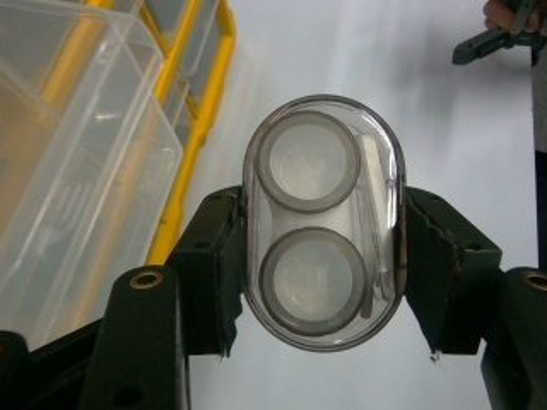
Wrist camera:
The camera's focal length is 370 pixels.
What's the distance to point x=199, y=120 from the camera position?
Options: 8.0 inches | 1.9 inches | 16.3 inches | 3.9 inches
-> 16.3 inches
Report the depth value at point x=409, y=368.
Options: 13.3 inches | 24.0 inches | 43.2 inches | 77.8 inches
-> 13.3 inches
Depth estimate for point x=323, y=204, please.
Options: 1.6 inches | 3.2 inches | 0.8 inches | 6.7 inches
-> 3.2 inches
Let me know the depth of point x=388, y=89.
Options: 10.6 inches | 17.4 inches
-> 17.4 inches
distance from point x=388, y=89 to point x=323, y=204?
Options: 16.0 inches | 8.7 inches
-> 16.0 inches
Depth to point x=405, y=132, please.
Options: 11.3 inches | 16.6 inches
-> 16.6 inches
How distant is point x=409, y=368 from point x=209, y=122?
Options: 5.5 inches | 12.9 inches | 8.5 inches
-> 12.9 inches
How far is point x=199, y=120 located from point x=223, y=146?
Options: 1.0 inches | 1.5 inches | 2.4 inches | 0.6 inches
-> 1.5 inches
